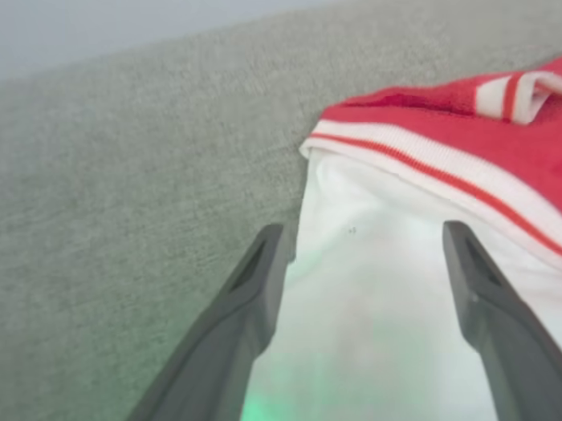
What's the z-distance of the point at 120,151 from the camera in inches? Number only.
=> 6.8
10 inches: is the point at 1,329 farther than that from the camera?
=> no
Give the depth of the point at 218,270 relative to the camera. Report lengths in inches. Number only.
=> 5.9
How far into the scene is the point at 80,265, counting from the camera in inches? Number only.
=> 6.3
What's the distance to the point at 42,374 from the camera position in inches? Number only.
=> 5.8
what depth is the point at 22,252 at
Report lengths in inches. Number only.
=> 6.5
What's the z-distance of the point at 242,191 from the camera in inches? Number only.
=> 6.4
